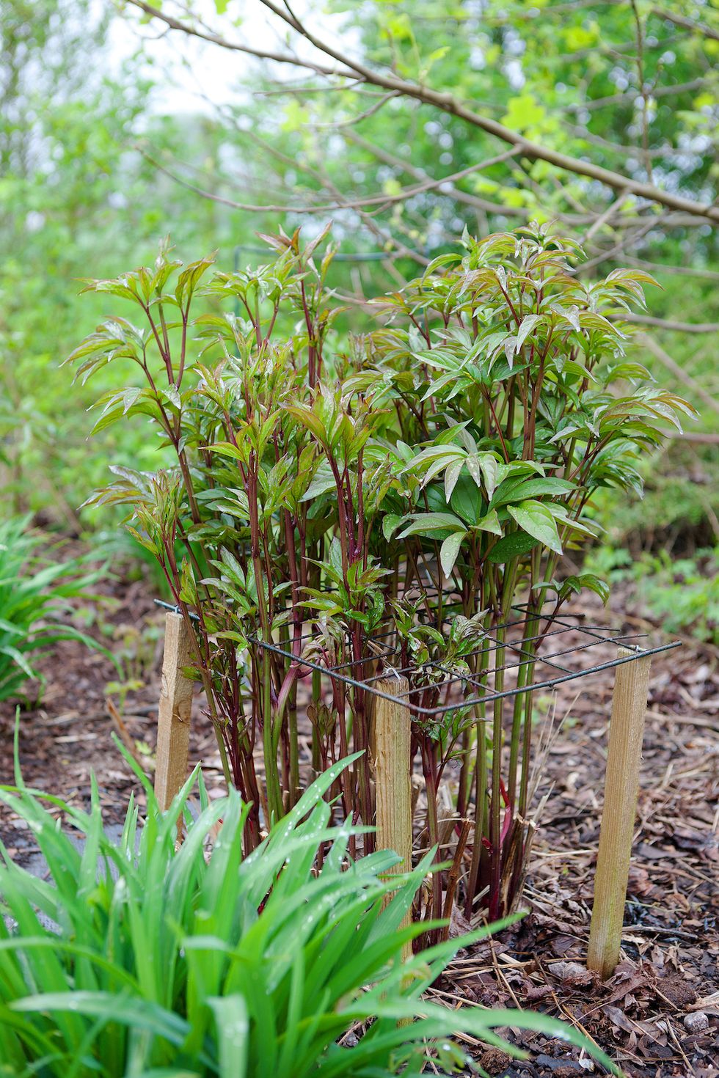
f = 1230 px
Question: Is the breadth of the small green plant near (x=377, y=502) smaller than 10 inches?
Answer: no

Question: Estimate the camera's range to the small green plant near (x=377, y=502). Round it.
Answer: The depth of the small green plant near (x=377, y=502) is 41 inches.

Question: What's the distance from my viewpoint to the weathered wooden stake near (x=619, y=813)? Round it.
Answer: From the viewpoint of this photo, the weathered wooden stake near (x=619, y=813) is 43 inches away.

